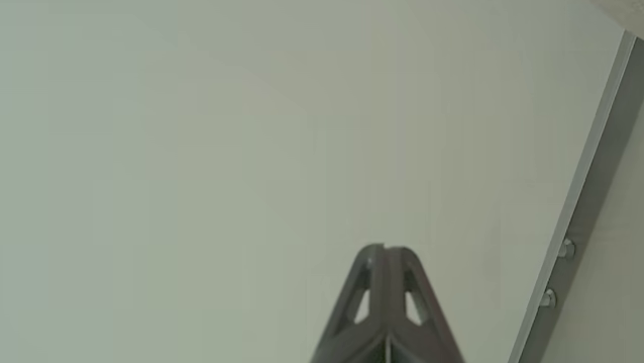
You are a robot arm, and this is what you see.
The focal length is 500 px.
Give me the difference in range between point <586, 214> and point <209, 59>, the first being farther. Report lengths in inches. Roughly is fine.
6 inches

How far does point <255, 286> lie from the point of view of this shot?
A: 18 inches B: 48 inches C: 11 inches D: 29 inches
D: 29 inches

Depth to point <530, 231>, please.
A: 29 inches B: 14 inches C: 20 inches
A: 29 inches

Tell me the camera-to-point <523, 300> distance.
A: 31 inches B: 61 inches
A: 31 inches

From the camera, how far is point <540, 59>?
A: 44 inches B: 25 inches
B: 25 inches

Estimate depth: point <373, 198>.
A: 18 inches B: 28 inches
B: 28 inches

